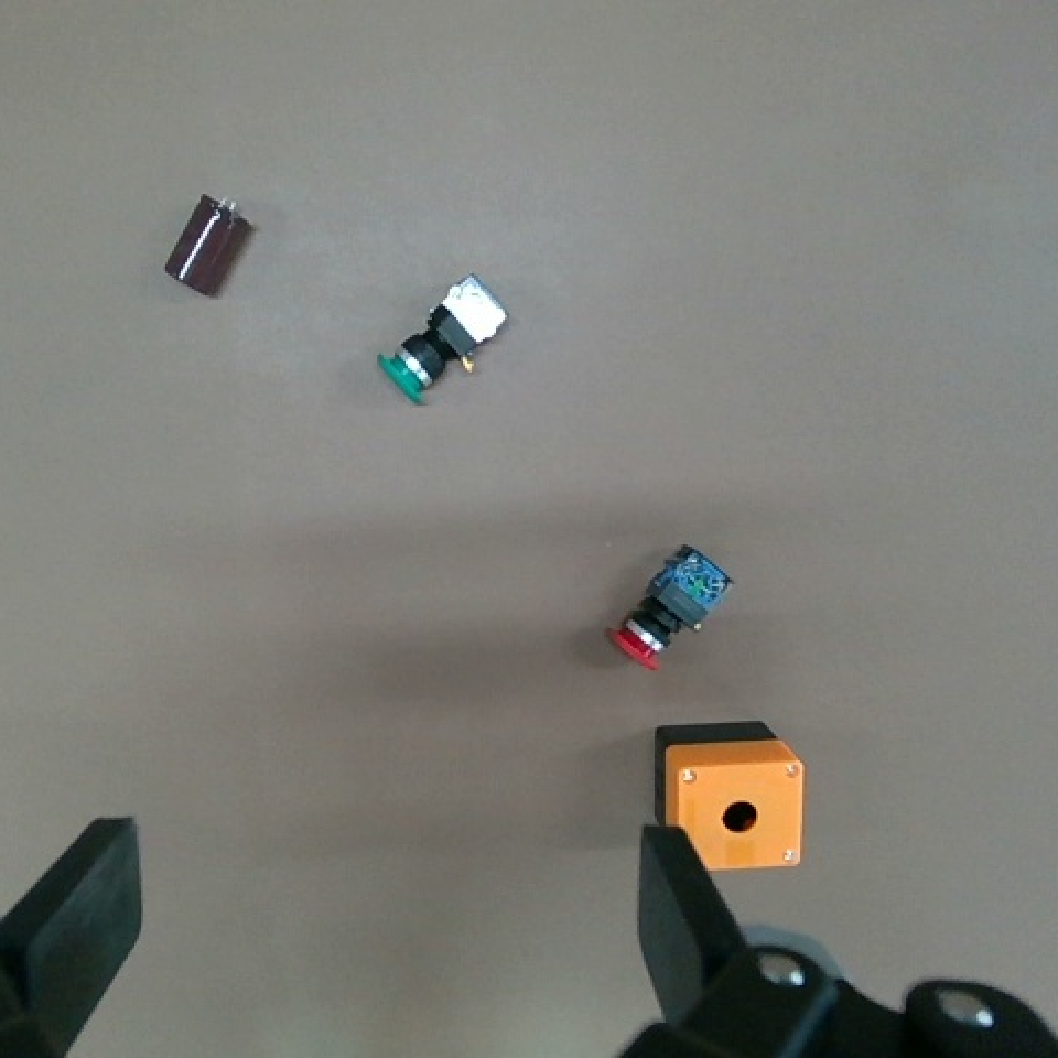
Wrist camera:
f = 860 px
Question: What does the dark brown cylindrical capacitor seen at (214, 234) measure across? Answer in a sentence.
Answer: The width across the dark brown cylindrical capacitor seen at (214, 234) works out to 3.1 cm.

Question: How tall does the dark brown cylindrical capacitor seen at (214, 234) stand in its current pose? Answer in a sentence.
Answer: The dark brown cylindrical capacitor seen at (214, 234) stands 2.5 cm high.

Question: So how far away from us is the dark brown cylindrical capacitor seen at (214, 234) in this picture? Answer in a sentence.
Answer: Seen from the camera, the dark brown cylindrical capacitor seen at (214, 234) lies at a depth of 49.7 cm.

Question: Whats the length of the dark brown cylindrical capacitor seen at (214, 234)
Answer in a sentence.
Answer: The longest measurement of the dark brown cylindrical capacitor seen at (214, 234) is around 5.2 cm.

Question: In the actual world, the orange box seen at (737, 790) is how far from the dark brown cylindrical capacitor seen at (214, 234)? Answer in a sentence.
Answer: The straight-line distance between the orange box seen at (737, 790) and the dark brown cylindrical capacitor seen at (214, 234) is 45.6 cm.

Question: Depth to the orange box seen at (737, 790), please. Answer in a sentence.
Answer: Along the camera's viewing axis, the orange box seen at (737, 790) is 51.9 cm out.

